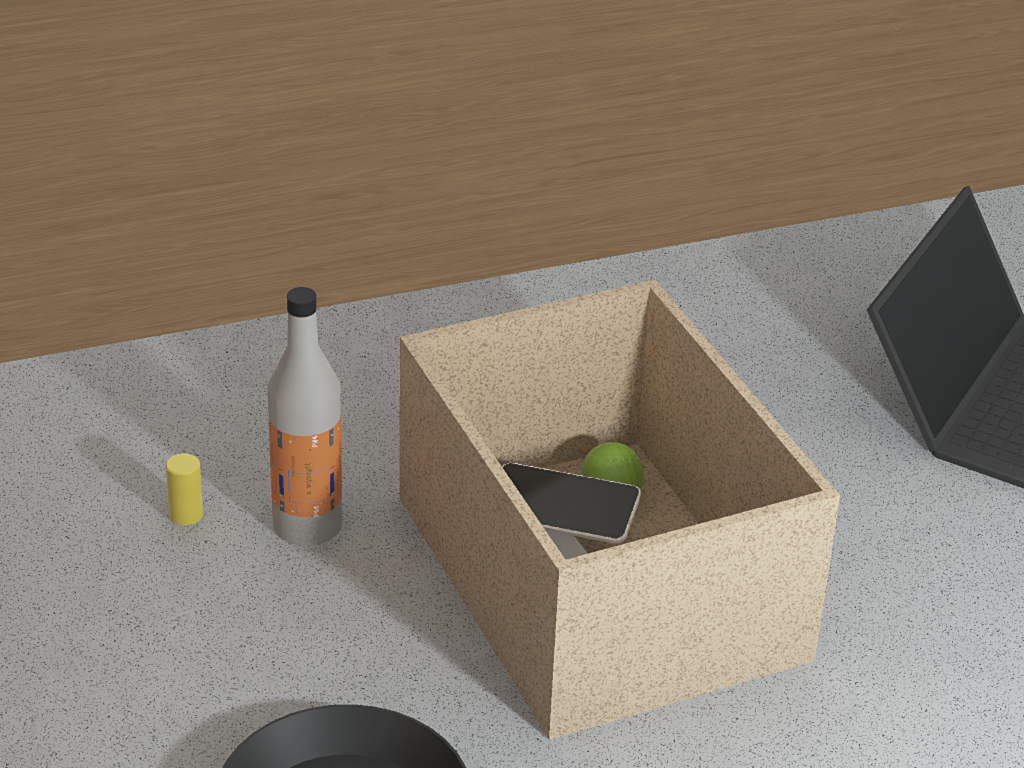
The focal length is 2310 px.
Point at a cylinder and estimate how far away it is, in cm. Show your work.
Location: (184, 489)
Endpoints: (181, 454), (187, 524)
Apparent size = √((187 - 181)² + (524 - 454)²) = 70 px
Real size ≈ 8.0 cm
Depth = focal length × real size / apparent size = 2310 × 8.0 / 70 = 264.0 cm
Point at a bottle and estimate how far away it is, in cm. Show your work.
Location: (305, 432)
Endpoints: (268, 417), (340, 415)
Apparent size = √((340 - 268)² + (417 - 415)²) = 72 px
Real size ≈ 7.5 cm
Depth = focal length × real size / apparent size = 2310 × 7.5 / 72 = 240.6 cm
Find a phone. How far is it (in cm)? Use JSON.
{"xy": [577, 502], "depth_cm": 246.9}
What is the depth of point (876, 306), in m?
2.585
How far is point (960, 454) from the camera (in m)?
2.630
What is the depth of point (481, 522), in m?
2.309
